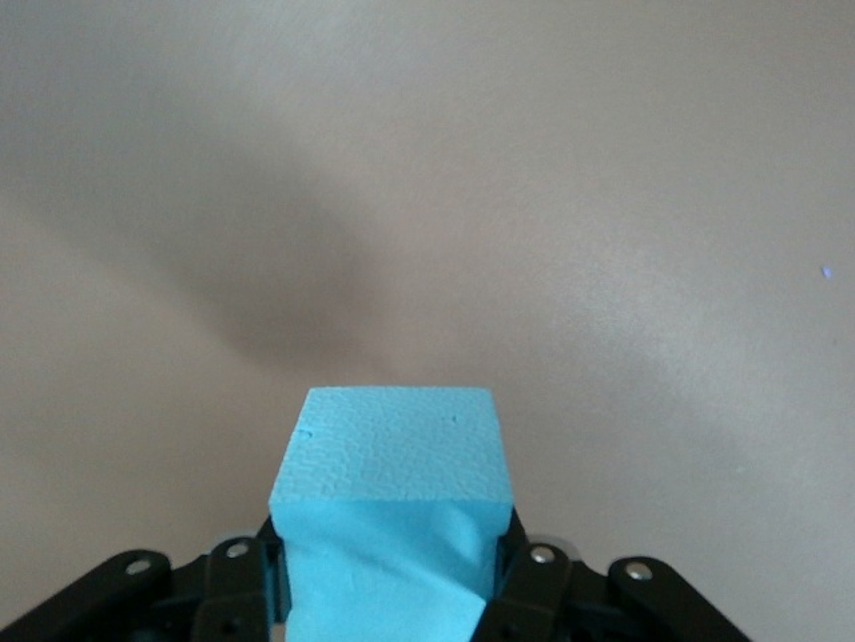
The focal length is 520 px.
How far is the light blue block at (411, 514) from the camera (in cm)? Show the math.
Physical size ≈ 5.5 cm
Edges: (271, 514), (509, 514)
Size in the image = 509 - 271 = 238 px
Depth = focal length × physical size / size in the image = 520 × 5.5 / 238 = 12.0 cm
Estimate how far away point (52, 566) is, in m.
0.314
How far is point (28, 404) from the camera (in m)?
0.280
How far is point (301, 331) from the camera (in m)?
0.269
